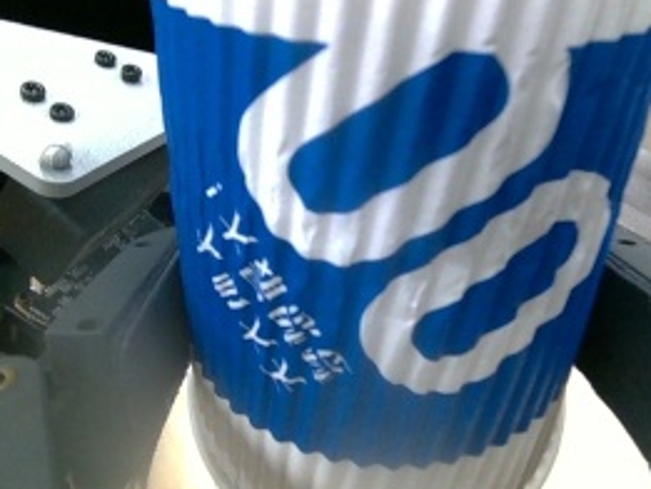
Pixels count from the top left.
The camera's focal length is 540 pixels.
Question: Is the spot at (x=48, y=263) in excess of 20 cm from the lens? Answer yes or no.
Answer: no

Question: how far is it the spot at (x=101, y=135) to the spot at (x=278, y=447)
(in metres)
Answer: 0.082 m

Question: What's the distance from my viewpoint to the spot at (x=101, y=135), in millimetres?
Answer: 119 mm

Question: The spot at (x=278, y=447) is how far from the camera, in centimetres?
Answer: 7.3 cm

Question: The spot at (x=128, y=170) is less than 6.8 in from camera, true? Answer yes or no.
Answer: yes

